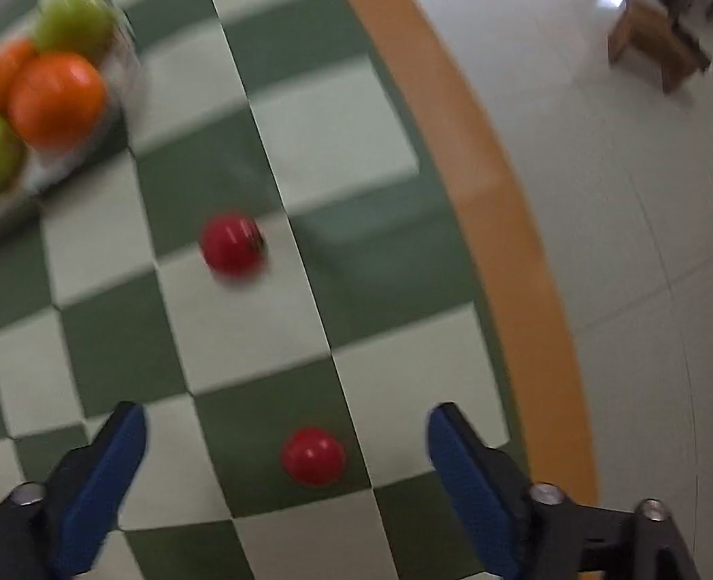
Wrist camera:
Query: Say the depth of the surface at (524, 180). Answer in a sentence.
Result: The estimated depth of the surface at (524, 180) from the camera is 0.943 metres.
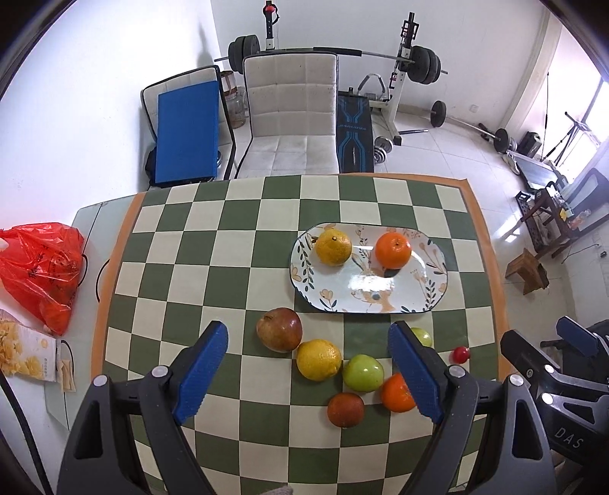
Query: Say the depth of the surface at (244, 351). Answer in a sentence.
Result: The estimated depth of the surface at (244, 351) from the camera is 0.338 metres.
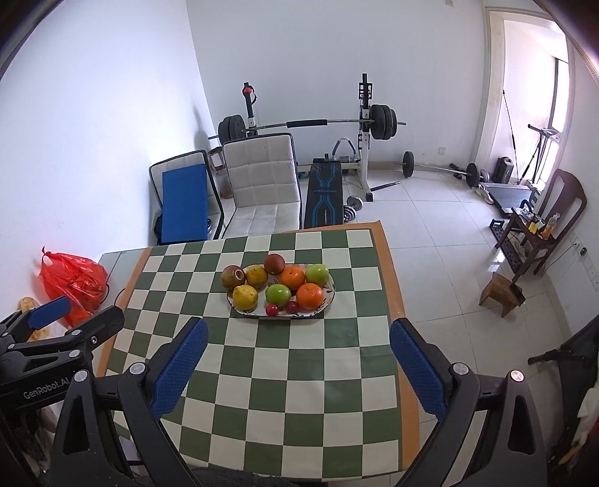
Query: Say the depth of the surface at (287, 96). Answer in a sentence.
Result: The estimated depth of the surface at (287, 96) from the camera is 1.807 metres.
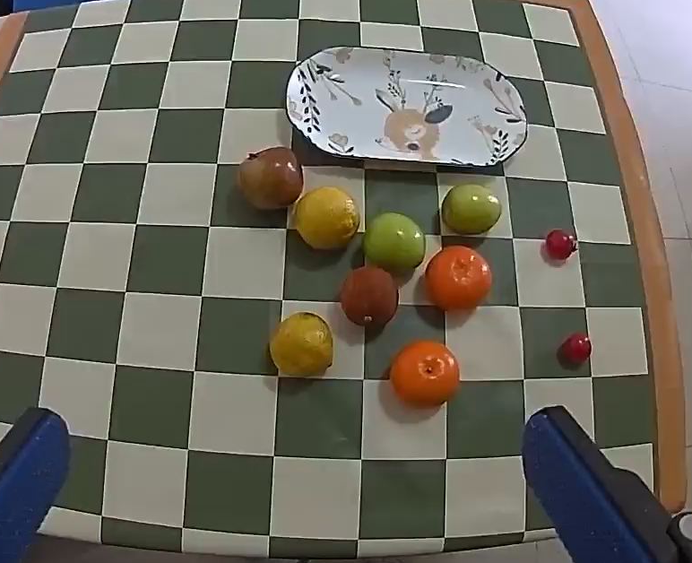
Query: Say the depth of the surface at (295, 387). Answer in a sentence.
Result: The estimated depth of the surface at (295, 387) from the camera is 0.500 metres.
